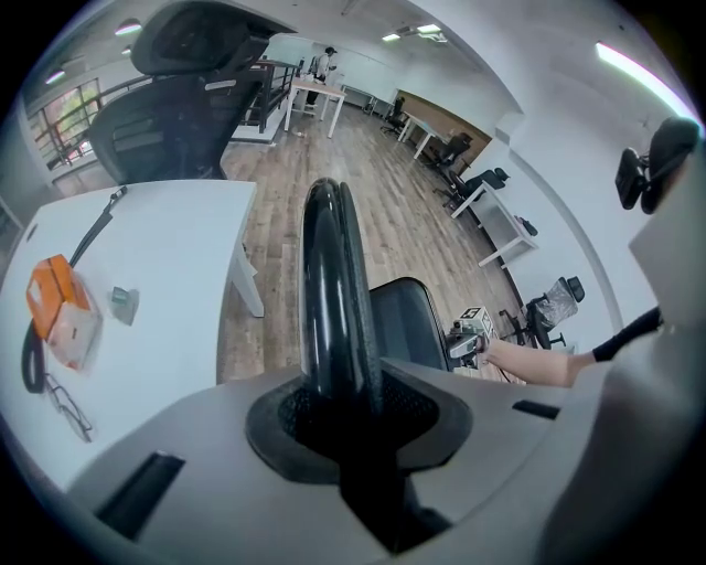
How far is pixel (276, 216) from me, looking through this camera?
~116.3 cm

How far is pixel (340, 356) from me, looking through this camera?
~6.8 cm

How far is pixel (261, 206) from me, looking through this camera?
~115.7 cm

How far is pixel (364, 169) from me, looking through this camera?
~202.8 cm

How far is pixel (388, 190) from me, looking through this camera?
~196.8 cm

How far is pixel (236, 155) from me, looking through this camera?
~134.2 cm

